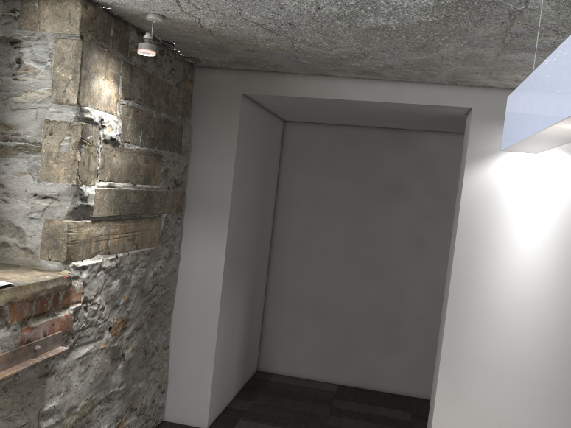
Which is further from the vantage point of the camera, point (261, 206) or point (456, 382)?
point (261, 206)

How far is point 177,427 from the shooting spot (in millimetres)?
3868

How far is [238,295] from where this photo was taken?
4.30 meters

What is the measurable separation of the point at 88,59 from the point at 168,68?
0.84 m

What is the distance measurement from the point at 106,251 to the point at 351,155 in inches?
102

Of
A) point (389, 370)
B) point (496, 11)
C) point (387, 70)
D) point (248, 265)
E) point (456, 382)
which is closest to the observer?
point (496, 11)

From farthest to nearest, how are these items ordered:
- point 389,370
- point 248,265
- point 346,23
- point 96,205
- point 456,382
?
point 389,370
point 248,265
point 456,382
point 96,205
point 346,23

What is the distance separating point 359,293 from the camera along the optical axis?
508 cm

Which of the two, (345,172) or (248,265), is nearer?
(248,265)

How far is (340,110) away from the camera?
4231 mm

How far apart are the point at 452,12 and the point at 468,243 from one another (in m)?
1.65

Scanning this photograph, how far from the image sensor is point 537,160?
3535mm

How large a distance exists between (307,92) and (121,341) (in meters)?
1.71

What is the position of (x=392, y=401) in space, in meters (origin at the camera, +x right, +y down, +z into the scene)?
(0.79, 1.39, 4.85)

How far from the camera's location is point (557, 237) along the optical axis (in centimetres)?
353

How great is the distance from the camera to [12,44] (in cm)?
258

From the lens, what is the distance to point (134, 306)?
10.7ft

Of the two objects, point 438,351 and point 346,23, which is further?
point 438,351

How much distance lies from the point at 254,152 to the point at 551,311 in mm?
2018

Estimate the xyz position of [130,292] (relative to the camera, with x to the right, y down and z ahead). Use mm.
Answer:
(-770, 390, 3204)

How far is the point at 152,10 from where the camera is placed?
2.64 m

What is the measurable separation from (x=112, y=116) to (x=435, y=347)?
3214 millimetres

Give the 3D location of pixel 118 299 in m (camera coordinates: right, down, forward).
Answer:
(-0.80, 0.41, 3.09)
